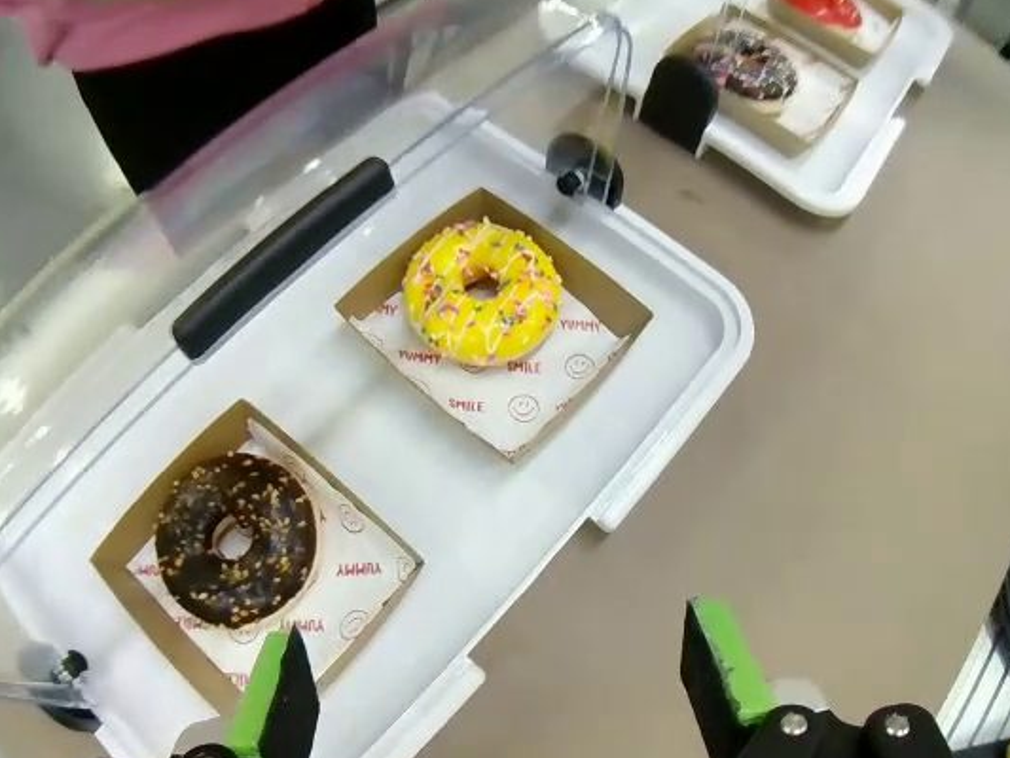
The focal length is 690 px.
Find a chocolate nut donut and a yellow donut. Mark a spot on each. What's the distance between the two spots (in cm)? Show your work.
Chocolate nut donut: at (235, 487), depth ≈ 34.7 cm
Yellow donut: at (474, 330), depth ≈ 38.5 cm
Difference across the image ≈ 15.3 cm
Depth difference = 38.5 - 34.7 = 3.8 cm
Total distance = √(difference across the image² + depth difference²) = √(15.3² + 3.8²) = 15.8 cm
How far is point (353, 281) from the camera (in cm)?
43.2
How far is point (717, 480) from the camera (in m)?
0.40
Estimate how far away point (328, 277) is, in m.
0.43
